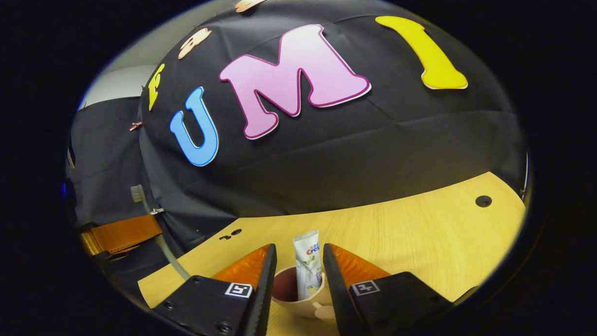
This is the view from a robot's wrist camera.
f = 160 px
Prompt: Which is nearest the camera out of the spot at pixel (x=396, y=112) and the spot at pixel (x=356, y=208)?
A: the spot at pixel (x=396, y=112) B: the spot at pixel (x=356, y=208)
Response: A

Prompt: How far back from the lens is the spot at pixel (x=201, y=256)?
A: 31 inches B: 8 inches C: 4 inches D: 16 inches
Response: D

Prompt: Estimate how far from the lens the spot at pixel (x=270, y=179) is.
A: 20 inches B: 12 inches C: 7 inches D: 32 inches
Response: A

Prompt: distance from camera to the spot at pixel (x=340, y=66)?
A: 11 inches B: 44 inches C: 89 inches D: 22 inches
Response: A

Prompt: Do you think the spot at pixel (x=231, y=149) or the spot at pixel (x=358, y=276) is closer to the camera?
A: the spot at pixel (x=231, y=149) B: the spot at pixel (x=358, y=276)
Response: B

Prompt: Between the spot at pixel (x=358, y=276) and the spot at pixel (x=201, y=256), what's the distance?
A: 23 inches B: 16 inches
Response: A

